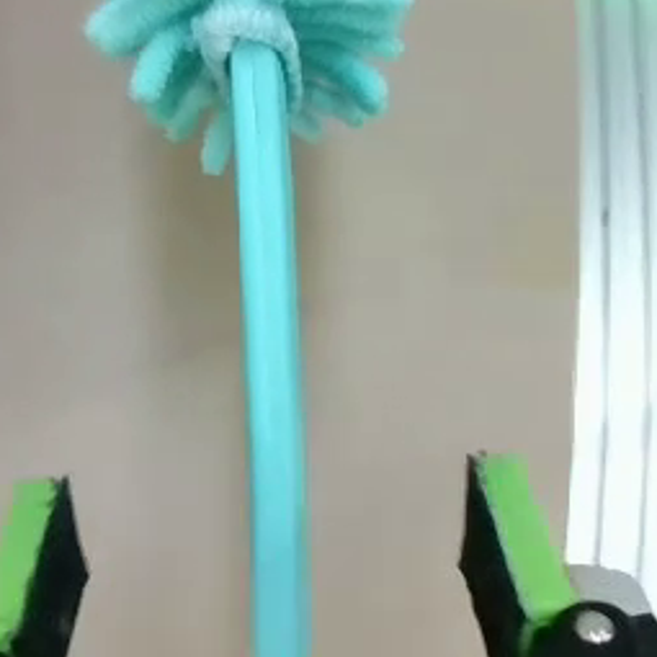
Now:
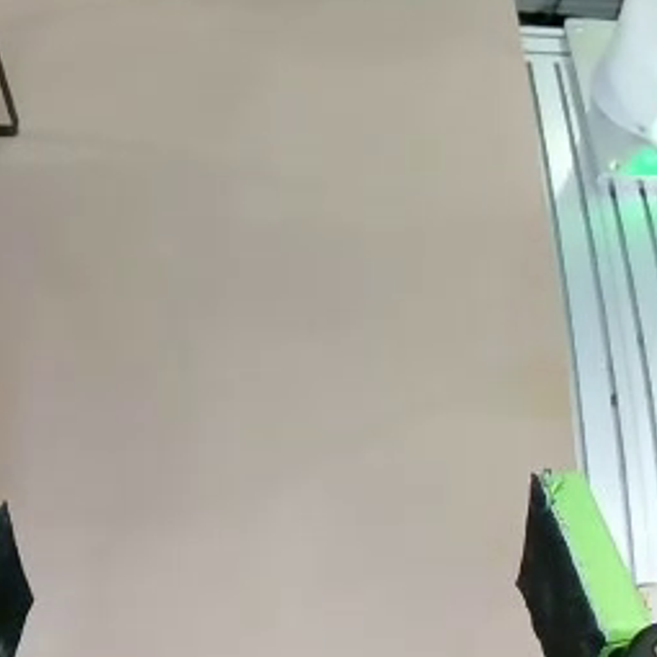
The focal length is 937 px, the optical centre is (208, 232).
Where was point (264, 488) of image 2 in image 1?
[190, 359]
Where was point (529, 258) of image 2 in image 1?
[549, 64]
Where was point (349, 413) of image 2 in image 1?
[305, 261]
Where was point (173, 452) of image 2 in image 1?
[76, 301]
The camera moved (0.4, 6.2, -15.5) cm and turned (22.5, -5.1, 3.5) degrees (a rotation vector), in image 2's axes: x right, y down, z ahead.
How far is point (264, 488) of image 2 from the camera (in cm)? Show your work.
Same point in image 1: (190, 359)
Lens distortion: too large to triangulate
Estimated depth ≈ 50.5 cm
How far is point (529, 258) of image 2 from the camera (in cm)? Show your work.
Same point in image 1: (549, 64)
Lens distortion: too large to triangulate
Estimated depth ≈ 59.4 cm
